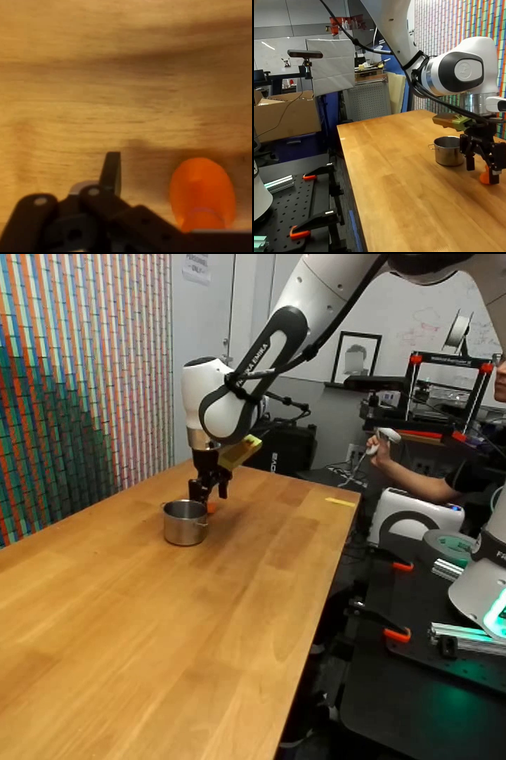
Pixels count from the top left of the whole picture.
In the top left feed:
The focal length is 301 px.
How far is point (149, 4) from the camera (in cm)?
15.9
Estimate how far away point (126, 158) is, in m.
0.188
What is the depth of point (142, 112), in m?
0.177
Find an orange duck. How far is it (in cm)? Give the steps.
Position in the image: (201, 187)
Edges: (169, 196), (233, 191)
Span in the image = √((233 - 169)² + (196 - 191)²) = 64 px
Physical span ≈ 3.6 cm
Depth = focal length × physical span / span in the image = 301 × 3.6 / 64 = 16.9 cm
